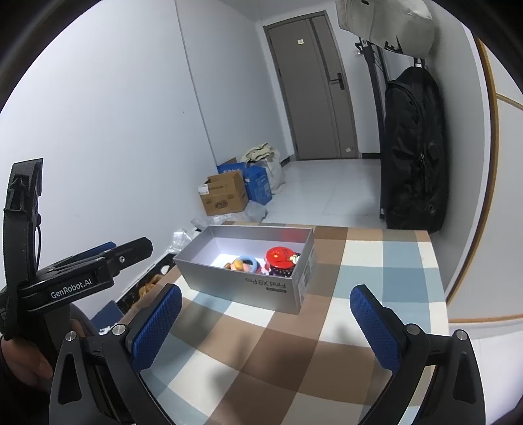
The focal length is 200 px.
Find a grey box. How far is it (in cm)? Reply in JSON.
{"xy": [273, 293], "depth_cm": 21.4}
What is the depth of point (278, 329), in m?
0.209
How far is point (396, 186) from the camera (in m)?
0.413
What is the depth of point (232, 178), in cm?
115.0
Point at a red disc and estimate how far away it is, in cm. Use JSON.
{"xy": [278, 257], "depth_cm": 26.7}
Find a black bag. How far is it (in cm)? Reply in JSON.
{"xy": [414, 164], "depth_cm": 33.8}
